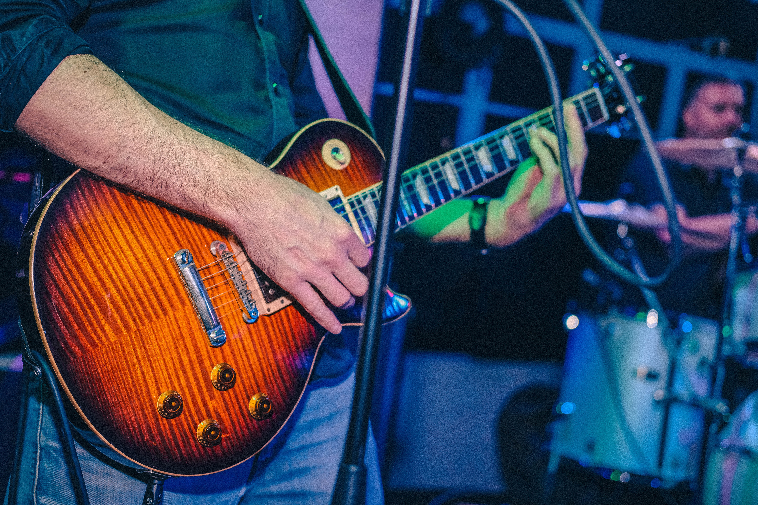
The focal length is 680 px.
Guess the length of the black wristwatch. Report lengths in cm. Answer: approx. 7.9 cm
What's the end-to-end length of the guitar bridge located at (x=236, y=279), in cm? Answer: approx. 9.2 cm
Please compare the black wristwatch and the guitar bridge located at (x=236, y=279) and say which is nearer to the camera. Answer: the guitar bridge
